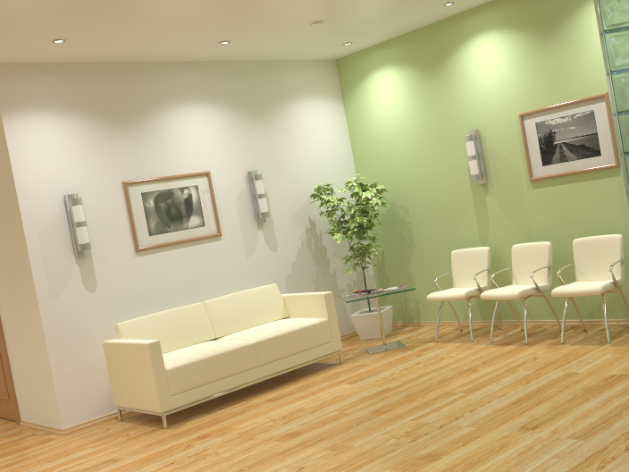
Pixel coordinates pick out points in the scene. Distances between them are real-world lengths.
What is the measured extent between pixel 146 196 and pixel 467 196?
337 cm

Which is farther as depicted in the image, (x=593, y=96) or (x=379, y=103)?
(x=379, y=103)

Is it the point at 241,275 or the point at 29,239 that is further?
the point at 241,275

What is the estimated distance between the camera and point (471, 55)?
26.9ft

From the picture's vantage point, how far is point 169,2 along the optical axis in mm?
6149

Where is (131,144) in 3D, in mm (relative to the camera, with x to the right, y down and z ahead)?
(-1793, -903, 7938)

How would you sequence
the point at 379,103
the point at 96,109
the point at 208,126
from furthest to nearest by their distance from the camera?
the point at 379,103, the point at 208,126, the point at 96,109

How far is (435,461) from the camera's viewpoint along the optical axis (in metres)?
4.67

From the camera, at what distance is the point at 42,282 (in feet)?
23.9

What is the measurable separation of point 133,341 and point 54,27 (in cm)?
267

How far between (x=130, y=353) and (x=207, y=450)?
4.82 feet

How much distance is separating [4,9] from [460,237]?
509 cm

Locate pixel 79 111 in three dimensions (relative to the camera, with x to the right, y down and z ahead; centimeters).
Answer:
(-221, -118, 762)

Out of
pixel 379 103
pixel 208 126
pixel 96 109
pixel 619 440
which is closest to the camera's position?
pixel 619 440

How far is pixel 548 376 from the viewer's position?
6.05 meters

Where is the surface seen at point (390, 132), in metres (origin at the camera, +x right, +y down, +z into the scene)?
(0.90, -1.21, 9.25)

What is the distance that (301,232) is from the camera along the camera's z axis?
9.19 meters

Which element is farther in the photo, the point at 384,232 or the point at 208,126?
the point at 384,232

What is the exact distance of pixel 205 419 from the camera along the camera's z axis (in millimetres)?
6804

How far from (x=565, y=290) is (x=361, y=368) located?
2068 millimetres

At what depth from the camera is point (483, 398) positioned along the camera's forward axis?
5.81m

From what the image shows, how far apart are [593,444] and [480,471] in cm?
68

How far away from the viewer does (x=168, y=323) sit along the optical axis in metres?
7.60
